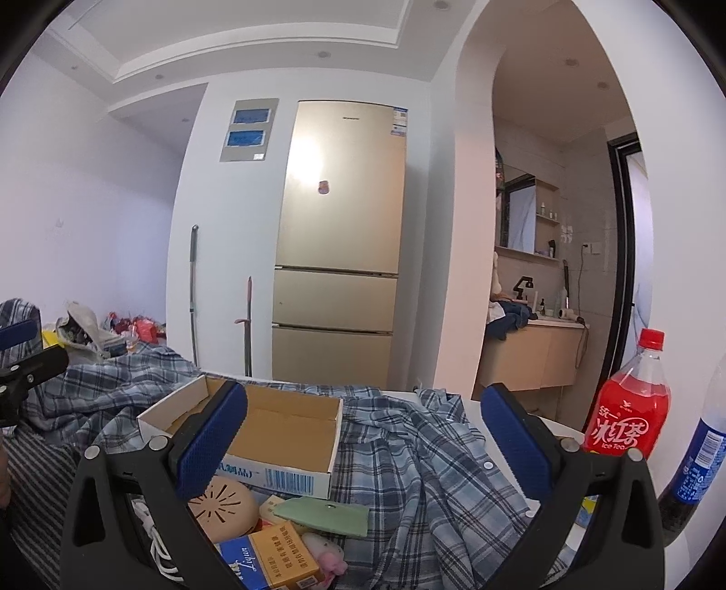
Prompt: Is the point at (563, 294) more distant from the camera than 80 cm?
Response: Yep.

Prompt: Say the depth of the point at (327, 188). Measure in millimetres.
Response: 1113

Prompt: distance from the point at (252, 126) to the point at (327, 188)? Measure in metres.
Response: 0.996

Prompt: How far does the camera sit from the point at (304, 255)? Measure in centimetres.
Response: 113.7

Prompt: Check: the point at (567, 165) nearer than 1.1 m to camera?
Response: Nope.

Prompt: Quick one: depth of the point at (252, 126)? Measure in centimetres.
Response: 150.5

